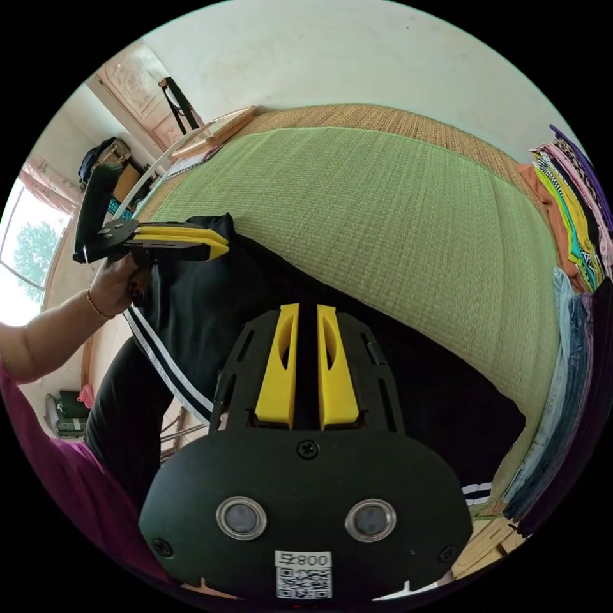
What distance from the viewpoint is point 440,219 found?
0.857ft

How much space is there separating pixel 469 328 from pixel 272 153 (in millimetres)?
674

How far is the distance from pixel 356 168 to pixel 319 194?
0.127m

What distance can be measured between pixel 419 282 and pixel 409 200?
0.182 m

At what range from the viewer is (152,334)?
0.300 meters

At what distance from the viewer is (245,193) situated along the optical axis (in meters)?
0.397

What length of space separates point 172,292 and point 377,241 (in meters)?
0.429

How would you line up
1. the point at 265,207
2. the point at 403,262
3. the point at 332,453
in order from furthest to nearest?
the point at 265,207 → the point at 403,262 → the point at 332,453

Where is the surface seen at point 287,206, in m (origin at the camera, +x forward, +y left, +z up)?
(0.344, 0.048, 0.226)

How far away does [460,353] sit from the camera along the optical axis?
0.671 feet

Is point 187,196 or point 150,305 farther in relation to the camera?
point 187,196

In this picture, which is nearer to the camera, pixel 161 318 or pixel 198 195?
pixel 161 318

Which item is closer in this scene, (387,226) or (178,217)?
(387,226)

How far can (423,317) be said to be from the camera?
232mm

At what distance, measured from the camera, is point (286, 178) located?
1.228 feet

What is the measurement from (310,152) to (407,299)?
1.550ft

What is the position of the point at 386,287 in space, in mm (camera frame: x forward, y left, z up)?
(257, -116, 38)

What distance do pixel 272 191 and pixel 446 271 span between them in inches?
15.97

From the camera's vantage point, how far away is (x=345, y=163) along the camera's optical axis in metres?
0.347

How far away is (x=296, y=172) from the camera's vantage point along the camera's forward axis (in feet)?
1.224

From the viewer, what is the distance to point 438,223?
0.855 ft

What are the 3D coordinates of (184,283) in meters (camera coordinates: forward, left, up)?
(0.324, 0.267, 0.062)

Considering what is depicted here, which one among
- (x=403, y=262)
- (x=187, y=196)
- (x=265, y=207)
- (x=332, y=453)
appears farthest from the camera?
(x=187, y=196)
